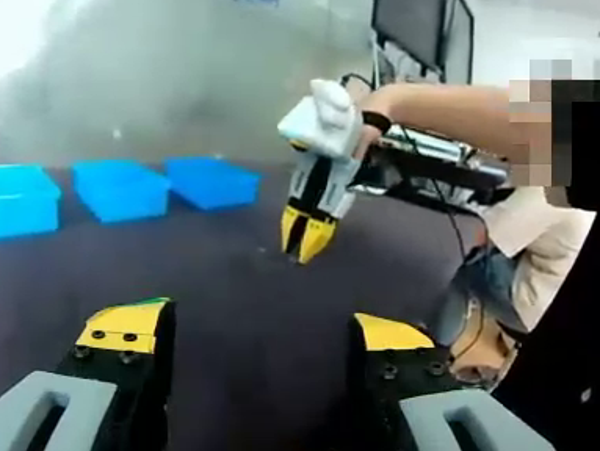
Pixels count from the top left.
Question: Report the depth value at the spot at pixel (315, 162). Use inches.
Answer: 15.5 inches

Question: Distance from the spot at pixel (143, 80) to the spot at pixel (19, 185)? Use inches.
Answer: 16.8 inches

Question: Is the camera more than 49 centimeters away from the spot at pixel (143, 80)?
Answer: yes

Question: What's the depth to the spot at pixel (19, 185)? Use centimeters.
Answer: 37.5 centimeters

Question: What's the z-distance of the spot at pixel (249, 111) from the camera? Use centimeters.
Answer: 97.9 centimeters

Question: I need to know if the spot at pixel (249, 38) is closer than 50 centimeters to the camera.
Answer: no

